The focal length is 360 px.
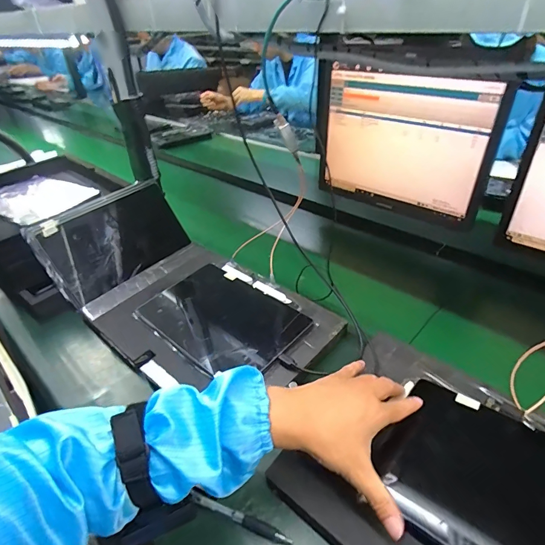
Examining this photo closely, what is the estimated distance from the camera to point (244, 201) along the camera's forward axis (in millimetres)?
969

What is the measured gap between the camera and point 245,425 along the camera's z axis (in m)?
0.323

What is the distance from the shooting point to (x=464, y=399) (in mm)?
431

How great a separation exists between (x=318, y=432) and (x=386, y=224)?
608 mm

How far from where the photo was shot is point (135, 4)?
1.934 feet

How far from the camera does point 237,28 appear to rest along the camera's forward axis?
0.493 m

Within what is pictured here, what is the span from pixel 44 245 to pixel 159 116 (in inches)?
49.80

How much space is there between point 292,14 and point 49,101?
2082 mm

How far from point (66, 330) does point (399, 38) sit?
638 mm

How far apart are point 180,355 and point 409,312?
0.385 meters

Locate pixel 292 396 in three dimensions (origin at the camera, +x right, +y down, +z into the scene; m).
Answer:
(0.020, 0.125, 0.366)

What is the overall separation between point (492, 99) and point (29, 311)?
85.2 centimetres

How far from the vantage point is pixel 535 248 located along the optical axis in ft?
2.102

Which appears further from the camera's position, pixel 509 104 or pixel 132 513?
pixel 509 104

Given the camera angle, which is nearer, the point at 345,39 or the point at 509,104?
the point at 345,39

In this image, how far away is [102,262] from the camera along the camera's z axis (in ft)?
2.173

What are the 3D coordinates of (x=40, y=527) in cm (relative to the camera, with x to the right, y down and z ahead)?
(-17.7, 19.5, 27.8)

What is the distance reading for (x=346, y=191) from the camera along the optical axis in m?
0.883

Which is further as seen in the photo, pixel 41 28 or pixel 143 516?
pixel 41 28

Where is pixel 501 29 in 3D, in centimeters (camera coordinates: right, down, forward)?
(19.2, -20.3, 30.6)

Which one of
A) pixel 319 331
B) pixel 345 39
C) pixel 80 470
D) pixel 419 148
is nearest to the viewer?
pixel 80 470

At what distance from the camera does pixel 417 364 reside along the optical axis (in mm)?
491

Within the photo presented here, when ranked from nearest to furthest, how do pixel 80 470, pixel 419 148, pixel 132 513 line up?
pixel 80 470 < pixel 132 513 < pixel 419 148
